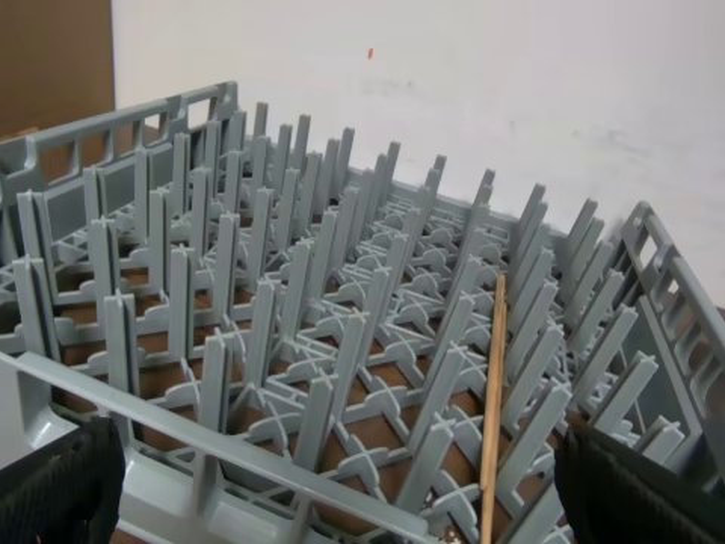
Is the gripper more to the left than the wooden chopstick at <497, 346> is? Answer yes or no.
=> yes
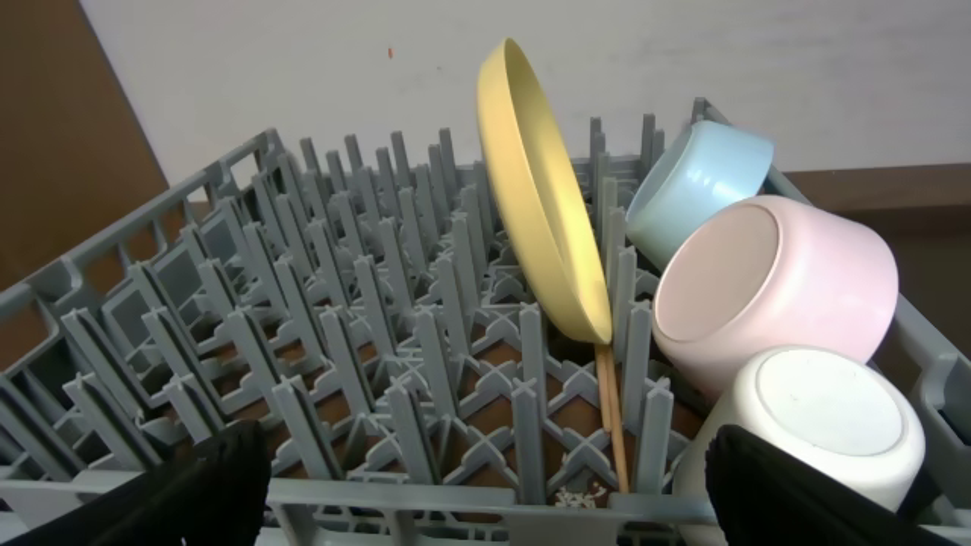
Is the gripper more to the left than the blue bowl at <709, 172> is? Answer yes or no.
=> yes
